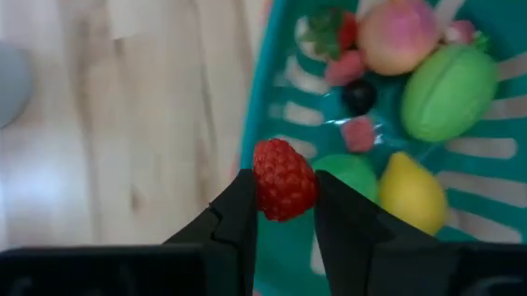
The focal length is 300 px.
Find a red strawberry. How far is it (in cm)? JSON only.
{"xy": [284, 176], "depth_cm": 9.8}
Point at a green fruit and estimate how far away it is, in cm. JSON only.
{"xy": [448, 92], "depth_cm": 19.7}
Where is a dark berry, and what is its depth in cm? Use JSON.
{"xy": [358, 97], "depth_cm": 24.1}
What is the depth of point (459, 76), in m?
0.195
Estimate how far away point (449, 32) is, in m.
0.219
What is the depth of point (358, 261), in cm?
6.6
